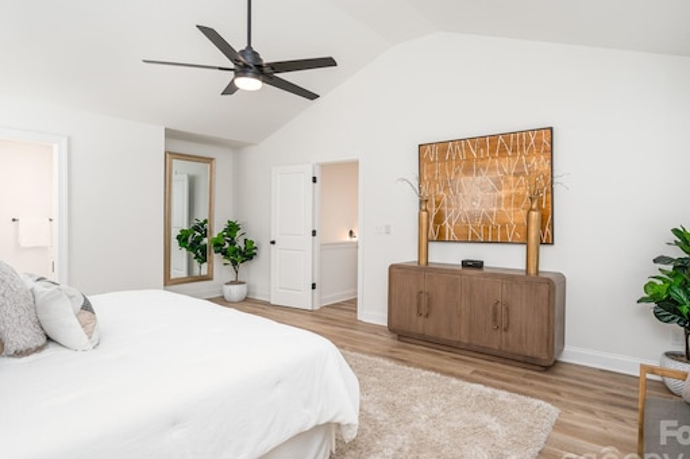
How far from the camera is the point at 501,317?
3.38m

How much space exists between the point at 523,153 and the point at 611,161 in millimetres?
716

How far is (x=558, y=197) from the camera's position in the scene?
3.52m

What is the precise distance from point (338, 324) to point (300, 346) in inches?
117

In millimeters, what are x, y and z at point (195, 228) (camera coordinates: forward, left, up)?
(6065, 2199, 20)

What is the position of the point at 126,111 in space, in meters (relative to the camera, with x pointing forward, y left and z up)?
(4.68, 2.49, 1.36)

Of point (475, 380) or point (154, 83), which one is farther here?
point (154, 83)

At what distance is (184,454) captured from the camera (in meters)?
1.36

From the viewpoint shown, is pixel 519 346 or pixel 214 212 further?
pixel 214 212

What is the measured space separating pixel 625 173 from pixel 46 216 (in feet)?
23.5

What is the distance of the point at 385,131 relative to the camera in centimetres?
469

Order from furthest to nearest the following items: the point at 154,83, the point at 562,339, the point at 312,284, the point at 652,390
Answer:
the point at 312,284 > the point at 154,83 > the point at 562,339 > the point at 652,390

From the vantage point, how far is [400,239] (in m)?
4.59

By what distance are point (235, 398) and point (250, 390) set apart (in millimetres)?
67

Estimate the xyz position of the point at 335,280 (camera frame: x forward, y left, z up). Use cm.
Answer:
(611, 13, -76)

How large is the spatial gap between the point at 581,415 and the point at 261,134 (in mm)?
5044

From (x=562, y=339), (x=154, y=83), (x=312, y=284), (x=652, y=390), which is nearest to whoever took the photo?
(x=652, y=390)

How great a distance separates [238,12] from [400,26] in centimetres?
162

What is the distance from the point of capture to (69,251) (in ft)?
14.6

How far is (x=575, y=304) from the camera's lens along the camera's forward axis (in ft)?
11.4

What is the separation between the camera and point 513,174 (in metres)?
3.70

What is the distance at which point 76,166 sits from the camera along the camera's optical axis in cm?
451
